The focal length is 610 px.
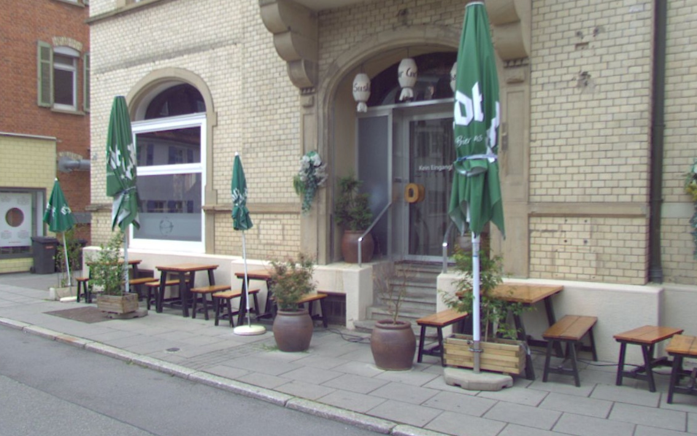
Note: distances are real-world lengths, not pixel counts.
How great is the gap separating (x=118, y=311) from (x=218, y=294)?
1697mm

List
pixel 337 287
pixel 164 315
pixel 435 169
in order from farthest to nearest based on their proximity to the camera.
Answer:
1. pixel 164 315
2. pixel 435 169
3. pixel 337 287

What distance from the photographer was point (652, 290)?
264 inches

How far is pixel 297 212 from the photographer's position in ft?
29.3

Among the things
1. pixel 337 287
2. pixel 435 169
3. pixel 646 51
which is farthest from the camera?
pixel 435 169

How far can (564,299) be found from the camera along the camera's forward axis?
23.6 ft

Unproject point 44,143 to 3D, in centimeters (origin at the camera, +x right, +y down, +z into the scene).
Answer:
(-895, -214, 1703)

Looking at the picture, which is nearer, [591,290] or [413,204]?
[591,290]

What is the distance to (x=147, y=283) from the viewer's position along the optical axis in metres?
10.5

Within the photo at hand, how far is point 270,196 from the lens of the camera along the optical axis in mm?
9230

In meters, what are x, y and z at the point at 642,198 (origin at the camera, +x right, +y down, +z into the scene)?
(3.00, -0.19, 6.81)

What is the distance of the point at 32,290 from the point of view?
1373cm

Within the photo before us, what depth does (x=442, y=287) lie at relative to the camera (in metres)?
7.68

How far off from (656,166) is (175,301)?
7937 mm

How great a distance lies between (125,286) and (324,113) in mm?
4010

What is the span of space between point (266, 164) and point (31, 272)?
1080 cm

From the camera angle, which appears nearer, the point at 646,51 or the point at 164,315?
the point at 646,51

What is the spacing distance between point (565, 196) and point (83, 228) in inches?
363

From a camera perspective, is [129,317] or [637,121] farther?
[129,317]

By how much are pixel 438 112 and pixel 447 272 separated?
8.24 feet

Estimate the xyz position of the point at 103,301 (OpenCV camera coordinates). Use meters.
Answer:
(-4.45, 1.47, 10.63)

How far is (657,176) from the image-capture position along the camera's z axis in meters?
6.88

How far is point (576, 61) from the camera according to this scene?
23.3ft
